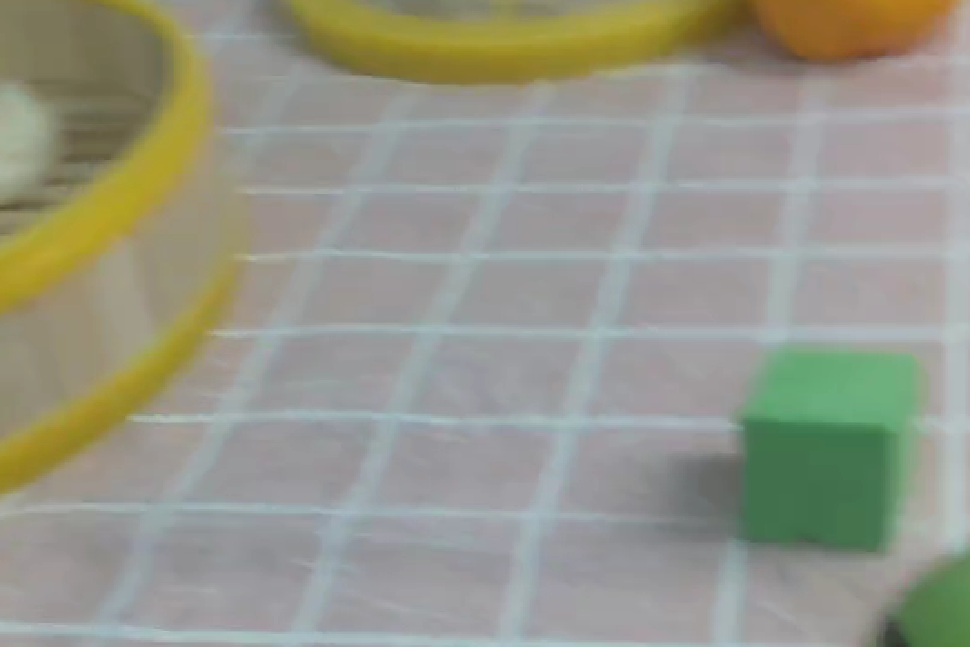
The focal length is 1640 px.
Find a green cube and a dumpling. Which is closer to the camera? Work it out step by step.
Green cube: pixel (831, 404), depth ≈ 36.0 cm
Dumpling: pixel (0, 153), depth ≈ 50.6 cm
Compare the depths: 36.0 < 50.6
Answer: green cube
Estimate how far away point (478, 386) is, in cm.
44.5
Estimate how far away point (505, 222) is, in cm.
51.1
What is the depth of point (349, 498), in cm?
41.3
